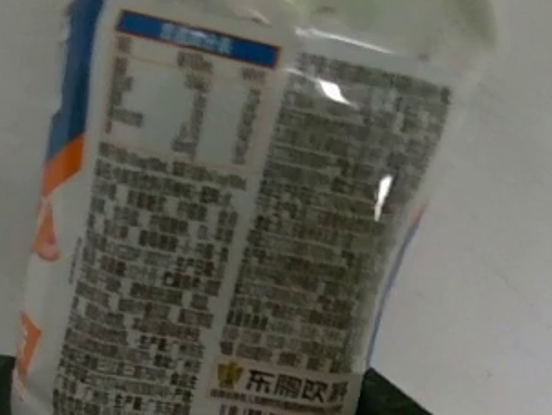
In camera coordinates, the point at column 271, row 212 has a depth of 99 mm.
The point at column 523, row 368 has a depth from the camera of 194 mm.
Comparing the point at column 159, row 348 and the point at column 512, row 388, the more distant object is the point at column 512, row 388.
